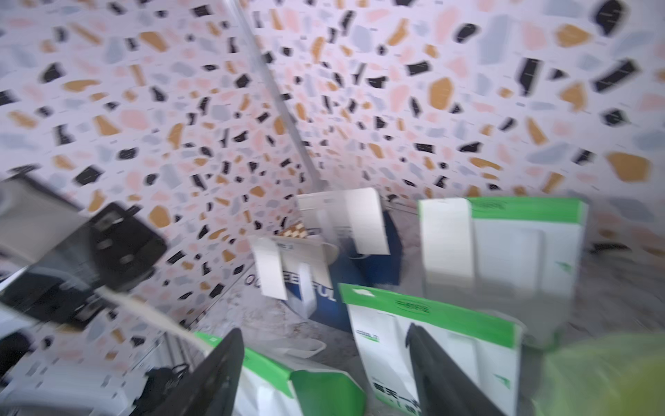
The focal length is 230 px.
<question>Quick one: lateral offset from the jaws to the back green bag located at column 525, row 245? Give it in millimeters.</question>
<answer>right by 276</answer>
<question>Is the back green bag beyond where the jaws end up after a 130 millimeters advance along their pointing direction? Return a boolean.</question>
<answer>True</answer>
